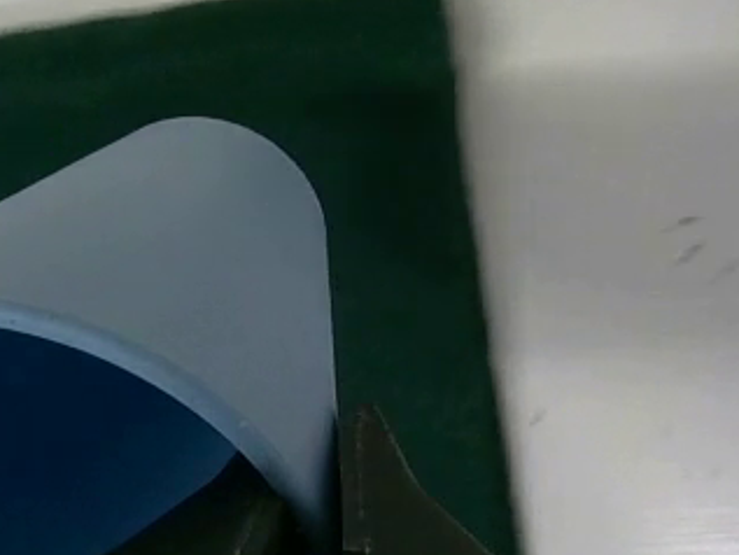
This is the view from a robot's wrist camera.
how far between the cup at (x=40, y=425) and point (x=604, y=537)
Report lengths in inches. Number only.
9.5
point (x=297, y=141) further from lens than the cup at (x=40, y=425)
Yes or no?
Yes.
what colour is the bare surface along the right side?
White / off-white
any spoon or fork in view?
No, none visible
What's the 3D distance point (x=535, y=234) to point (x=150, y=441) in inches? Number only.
7.4
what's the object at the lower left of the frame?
A cup, by the look of it
